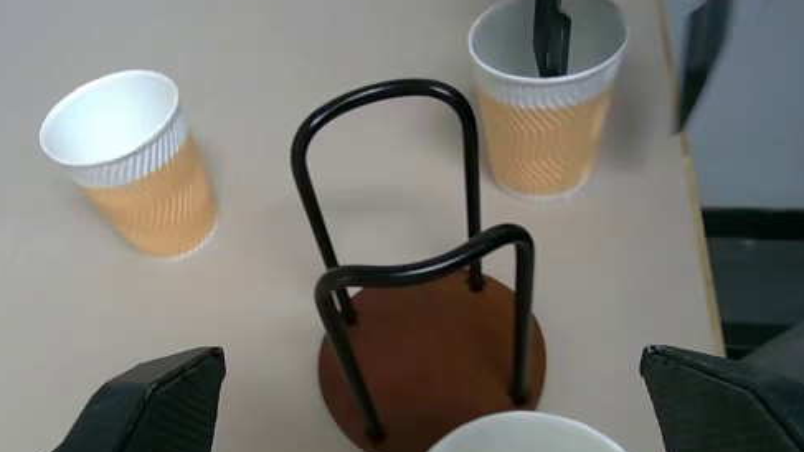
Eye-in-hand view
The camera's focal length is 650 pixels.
> Does the paper cup at (116, 134) surpass 14 centimeters in width? Yes or no?
No.
> How long is the paper cup at (116, 134) in reality in centimetres? Roughly is fine. Digits only.
10
> Work out how far the paper cup at (116, 134) is from the camera's viewpoint. (in centimetres) Roughly is fine. Digits only.
35
